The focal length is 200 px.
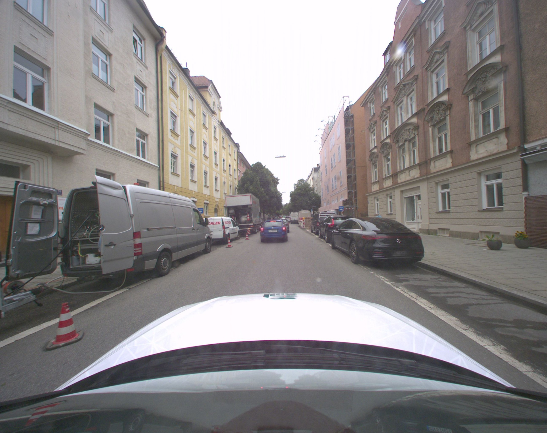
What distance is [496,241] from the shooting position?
7383mm

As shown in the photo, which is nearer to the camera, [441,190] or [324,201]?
[441,190]

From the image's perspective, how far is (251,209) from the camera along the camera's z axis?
21748 mm

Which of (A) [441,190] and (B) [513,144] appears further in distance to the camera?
(A) [441,190]

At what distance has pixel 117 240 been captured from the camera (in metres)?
4.37

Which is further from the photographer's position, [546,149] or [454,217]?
[454,217]

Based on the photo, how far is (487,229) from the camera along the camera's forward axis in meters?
9.33

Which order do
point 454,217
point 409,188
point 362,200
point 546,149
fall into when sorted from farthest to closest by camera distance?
point 362,200 > point 409,188 > point 454,217 > point 546,149

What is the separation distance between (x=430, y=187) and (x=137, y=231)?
1554 cm

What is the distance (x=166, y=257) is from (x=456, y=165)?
14.1 meters

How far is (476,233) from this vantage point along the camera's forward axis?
982 cm

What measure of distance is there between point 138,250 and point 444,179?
15.0 meters

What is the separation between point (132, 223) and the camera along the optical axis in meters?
4.96

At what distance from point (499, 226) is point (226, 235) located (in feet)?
44.1

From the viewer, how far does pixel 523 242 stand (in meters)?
7.31

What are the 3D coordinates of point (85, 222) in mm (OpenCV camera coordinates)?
(-5237, 208, 5582)

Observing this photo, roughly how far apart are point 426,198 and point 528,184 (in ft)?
18.5

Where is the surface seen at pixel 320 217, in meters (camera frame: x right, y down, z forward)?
(3.66, 0.17, 17.47)

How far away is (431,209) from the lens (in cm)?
1304

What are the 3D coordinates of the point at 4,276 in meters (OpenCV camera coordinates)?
(-3.16, 0.69, 2.37)

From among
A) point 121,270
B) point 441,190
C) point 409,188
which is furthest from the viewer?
point 409,188

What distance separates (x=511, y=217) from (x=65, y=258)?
1515 cm

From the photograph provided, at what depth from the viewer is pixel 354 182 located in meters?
27.7
